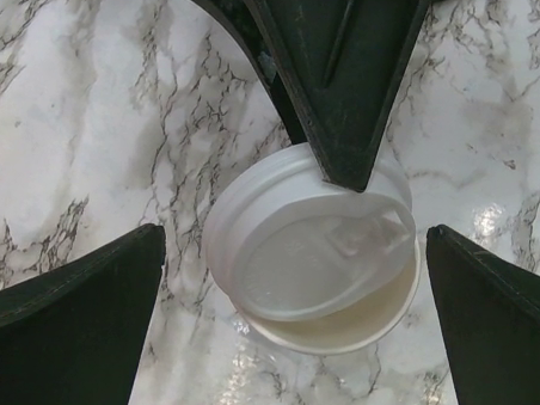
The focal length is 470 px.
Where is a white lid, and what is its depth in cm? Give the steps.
Pixel: (311, 263)
Edges: (214, 278), (406, 182)
Apparent size = sqrt((406 - 214)**2 + (278 - 182)**2) = 215 px
Actual size ~ 8.5 cm
Depth = focal length * actual size / apparent size = 470 * 8.5 / 215 = 18.6 cm
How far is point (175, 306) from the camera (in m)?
0.31
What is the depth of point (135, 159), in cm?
33.6
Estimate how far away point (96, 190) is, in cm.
33.0
